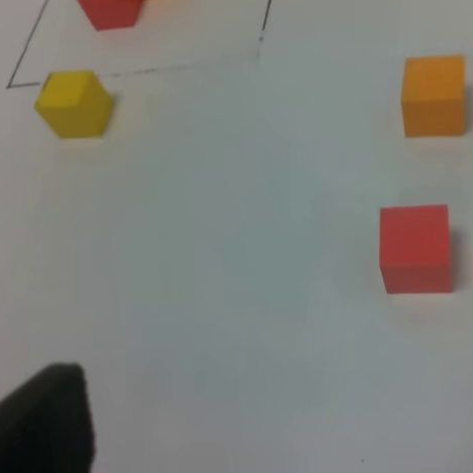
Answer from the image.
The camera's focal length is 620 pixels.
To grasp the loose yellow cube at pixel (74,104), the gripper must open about 61 millimeters.
